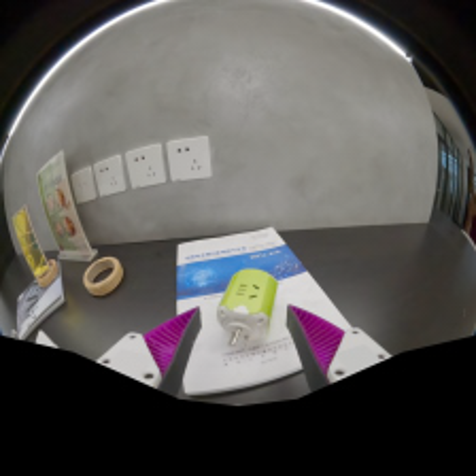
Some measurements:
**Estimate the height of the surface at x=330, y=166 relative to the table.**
It's 162 millimeters up.

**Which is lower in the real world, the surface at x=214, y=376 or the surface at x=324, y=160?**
The surface at x=214, y=376 is lower.

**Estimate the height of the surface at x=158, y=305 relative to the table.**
Its height is 0 millimeters.

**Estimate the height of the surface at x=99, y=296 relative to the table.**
Its height is 0 millimeters.

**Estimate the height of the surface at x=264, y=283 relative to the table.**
It's 76 millimeters up.

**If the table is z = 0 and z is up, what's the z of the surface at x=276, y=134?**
It's 227 millimeters up.

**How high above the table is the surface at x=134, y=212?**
It's 85 millimeters up.

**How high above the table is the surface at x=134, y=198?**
It's 122 millimeters up.

